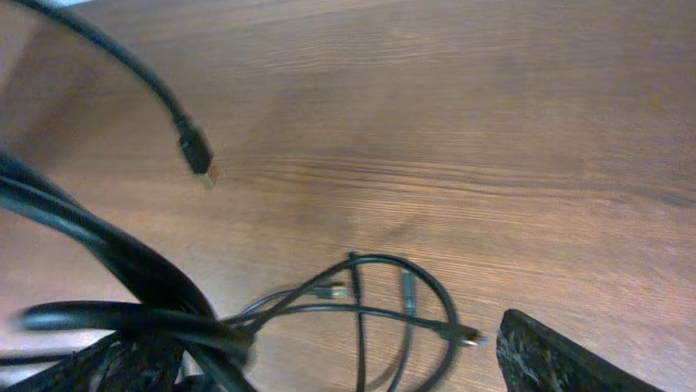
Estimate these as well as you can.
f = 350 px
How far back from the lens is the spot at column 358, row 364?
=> 33.8 centimeters
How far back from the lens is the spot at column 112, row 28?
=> 72.7 centimeters
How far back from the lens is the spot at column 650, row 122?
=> 32.3 centimeters
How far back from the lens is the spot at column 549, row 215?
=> 32.6 centimeters
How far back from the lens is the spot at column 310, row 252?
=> 39.6 centimeters
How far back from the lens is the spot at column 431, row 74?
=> 42.2 centimeters
